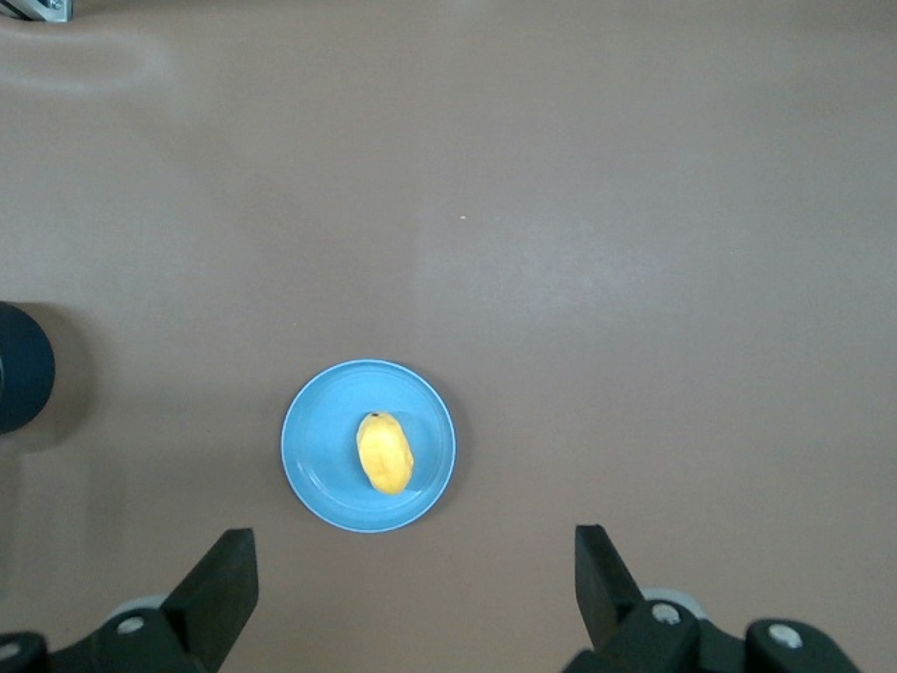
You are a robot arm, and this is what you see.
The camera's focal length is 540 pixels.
Operator: Answer false or true: the plate at [320, 449] would be the shorter one if set beside the potato at [386, 452].
Robot: false
Operator: Would the gripper need to open less wide for the potato at [386, 452] than for the plate at [320, 449]?
Robot: yes
